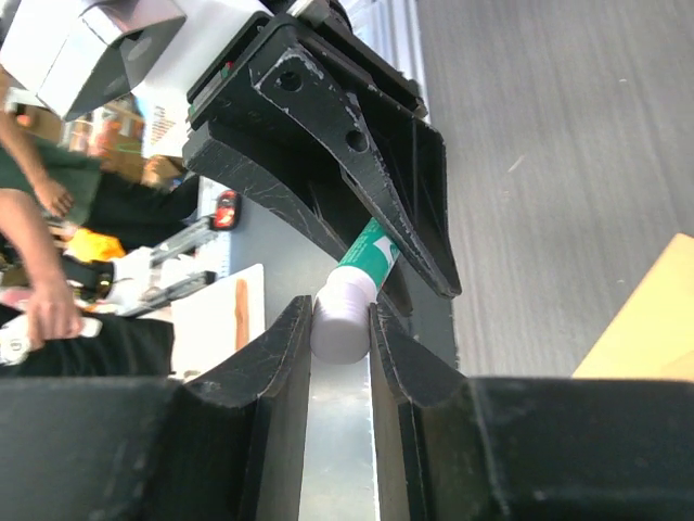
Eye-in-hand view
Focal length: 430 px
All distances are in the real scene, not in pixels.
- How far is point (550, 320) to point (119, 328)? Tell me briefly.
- Best guess: 35.4in.
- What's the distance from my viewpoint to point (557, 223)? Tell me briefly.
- Point (557, 223) sits about 17.2in away.
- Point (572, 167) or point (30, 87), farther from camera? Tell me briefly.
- It's point (572, 167).
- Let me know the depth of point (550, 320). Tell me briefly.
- 16.7in from the camera.
